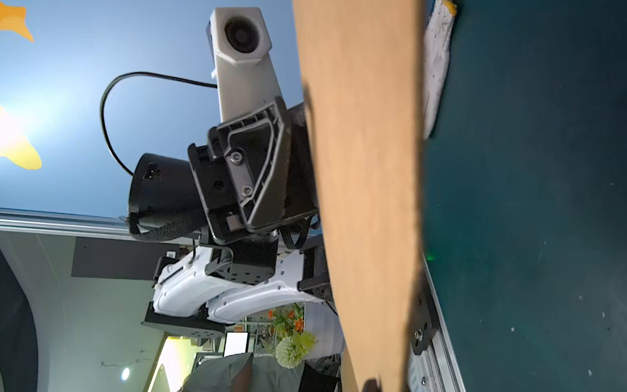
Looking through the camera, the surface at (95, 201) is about 32.4 inches away.
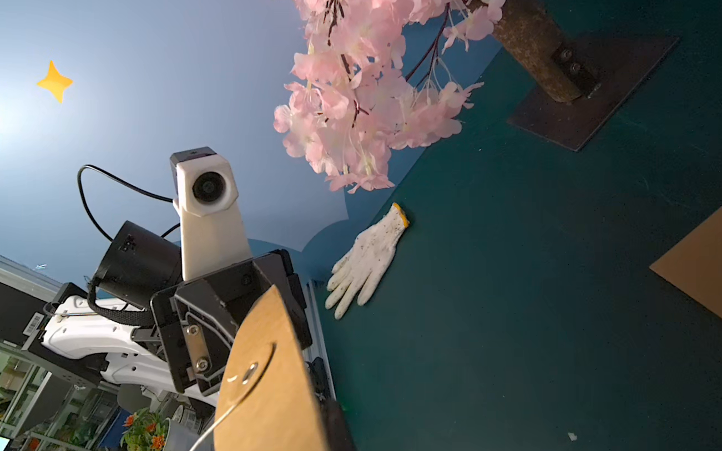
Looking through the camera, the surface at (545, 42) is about 18.5 inches away.
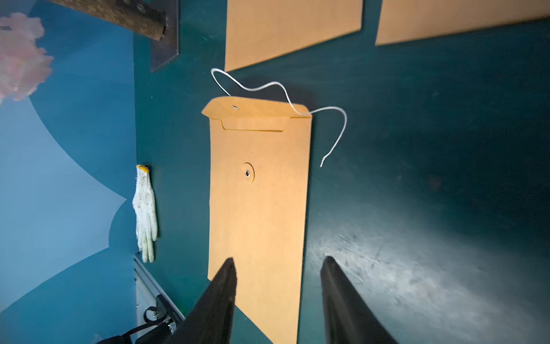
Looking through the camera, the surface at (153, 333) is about 14.4 inches away.
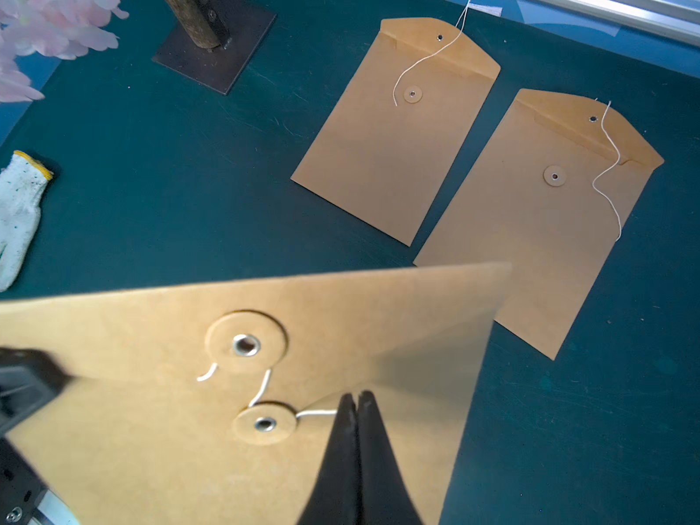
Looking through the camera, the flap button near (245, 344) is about 3.6 inches away.
